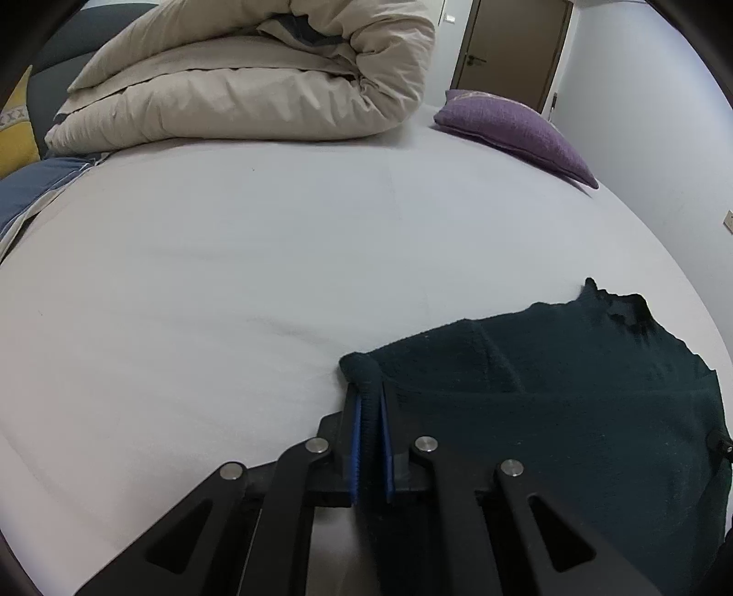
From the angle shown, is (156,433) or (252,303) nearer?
(156,433)

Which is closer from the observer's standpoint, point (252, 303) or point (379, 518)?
point (379, 518)

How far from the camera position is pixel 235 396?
4.40 inches

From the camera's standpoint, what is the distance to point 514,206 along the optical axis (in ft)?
0.953

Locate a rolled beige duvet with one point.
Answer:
(257,83)

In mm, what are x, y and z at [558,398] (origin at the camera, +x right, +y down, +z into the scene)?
(106, 45, 124)

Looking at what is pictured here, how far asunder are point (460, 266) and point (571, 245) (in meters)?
0.196

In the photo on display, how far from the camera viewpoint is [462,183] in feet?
0.986

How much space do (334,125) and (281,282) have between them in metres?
0.266

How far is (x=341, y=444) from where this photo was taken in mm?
80

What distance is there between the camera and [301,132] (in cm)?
30.5

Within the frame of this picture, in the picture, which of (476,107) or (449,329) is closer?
(449,329)

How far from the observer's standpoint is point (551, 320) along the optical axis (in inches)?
6.29

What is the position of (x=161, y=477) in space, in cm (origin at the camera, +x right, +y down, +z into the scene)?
(-8.7, 6.8, 8.0)

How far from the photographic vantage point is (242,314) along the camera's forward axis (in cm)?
13.9

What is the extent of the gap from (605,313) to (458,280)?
0.479 feet

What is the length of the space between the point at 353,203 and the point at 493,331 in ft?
0.502

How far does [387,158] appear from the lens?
0.310 metres

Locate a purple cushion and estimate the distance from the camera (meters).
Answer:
(513, 124), 0.442 meters
